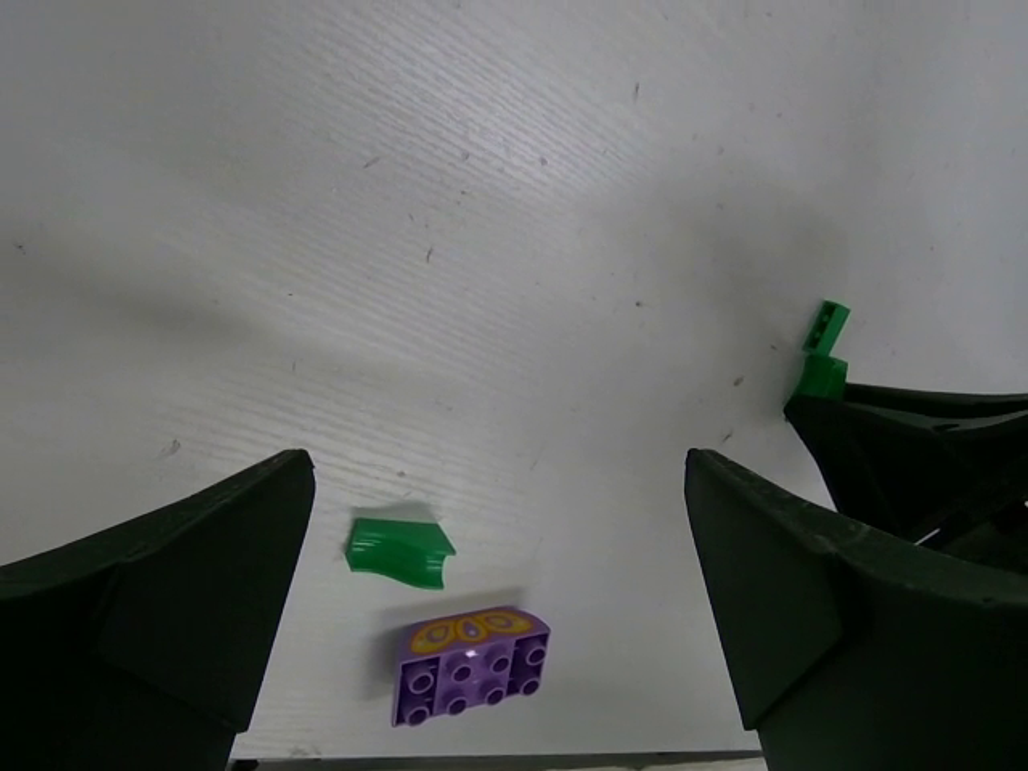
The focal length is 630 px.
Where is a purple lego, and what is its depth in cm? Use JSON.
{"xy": [479, 657], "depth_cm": 24.0}
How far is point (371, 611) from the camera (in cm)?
23.4
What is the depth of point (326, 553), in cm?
21.7
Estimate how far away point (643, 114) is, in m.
0.210
